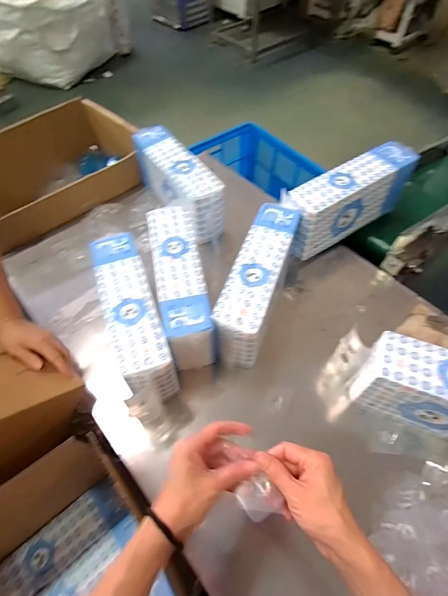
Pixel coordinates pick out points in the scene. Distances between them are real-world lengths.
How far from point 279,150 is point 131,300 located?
165.2 centimetres

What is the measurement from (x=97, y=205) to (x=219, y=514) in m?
0.87

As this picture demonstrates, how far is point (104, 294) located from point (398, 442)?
61.8 centimetres

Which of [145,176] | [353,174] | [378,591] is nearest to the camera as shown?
[378,591]

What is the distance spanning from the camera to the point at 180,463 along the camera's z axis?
37.6 centimetres

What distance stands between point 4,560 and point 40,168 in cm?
117.8

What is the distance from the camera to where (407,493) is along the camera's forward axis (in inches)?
23.15

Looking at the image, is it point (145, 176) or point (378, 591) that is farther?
point (145, 176)

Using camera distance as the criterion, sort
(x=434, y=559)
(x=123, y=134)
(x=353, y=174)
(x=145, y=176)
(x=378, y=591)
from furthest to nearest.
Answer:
1. (x=123, y=134)
2. (x=145, y=176)
3. (x=353, y=174)
4. (x=434, y=559)
5. (x=378, y=591)

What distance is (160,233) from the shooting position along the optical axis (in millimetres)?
732

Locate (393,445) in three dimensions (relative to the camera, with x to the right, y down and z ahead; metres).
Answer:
(0.308, 0.269, 0.622)

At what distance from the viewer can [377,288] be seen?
0.85 meters

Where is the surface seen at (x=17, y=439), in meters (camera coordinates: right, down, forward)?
(-0.358, 0.244, 0.573)

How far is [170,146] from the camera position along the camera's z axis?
3.000 feet

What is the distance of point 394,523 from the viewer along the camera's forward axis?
573 millimetres

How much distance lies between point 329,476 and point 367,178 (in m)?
0.67

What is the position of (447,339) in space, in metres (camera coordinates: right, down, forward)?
(0.494, 0.091, 0.760)

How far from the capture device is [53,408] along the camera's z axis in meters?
0.61

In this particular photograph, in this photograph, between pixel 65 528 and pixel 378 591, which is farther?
pixel 65 528

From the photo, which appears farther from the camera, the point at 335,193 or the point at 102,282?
the point at 335,193

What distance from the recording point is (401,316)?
0.79 m

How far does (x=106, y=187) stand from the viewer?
1002 millimetres

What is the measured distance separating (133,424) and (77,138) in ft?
3.49
